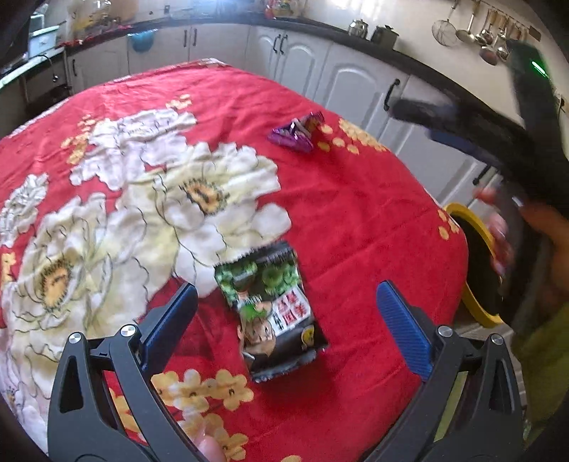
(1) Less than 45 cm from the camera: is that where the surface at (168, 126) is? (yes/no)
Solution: yes
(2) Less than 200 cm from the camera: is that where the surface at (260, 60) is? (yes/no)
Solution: yes
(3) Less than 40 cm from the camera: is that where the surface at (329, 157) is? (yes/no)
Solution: yes
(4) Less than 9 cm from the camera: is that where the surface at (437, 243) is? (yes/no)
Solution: no
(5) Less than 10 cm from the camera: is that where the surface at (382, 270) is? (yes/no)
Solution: no
